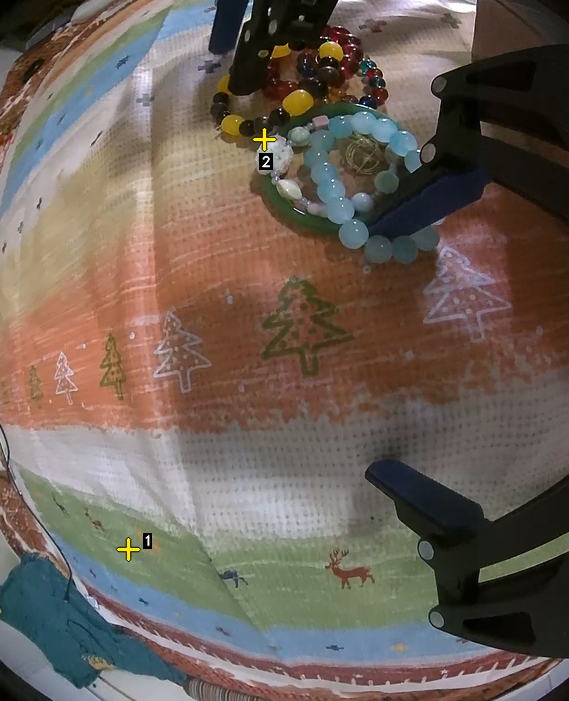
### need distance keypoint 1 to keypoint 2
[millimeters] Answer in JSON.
{"estimate_mm": 325}

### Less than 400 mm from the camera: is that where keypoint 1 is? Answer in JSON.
{"estimate": true}

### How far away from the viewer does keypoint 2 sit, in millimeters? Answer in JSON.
{"estimate_mm": 115}

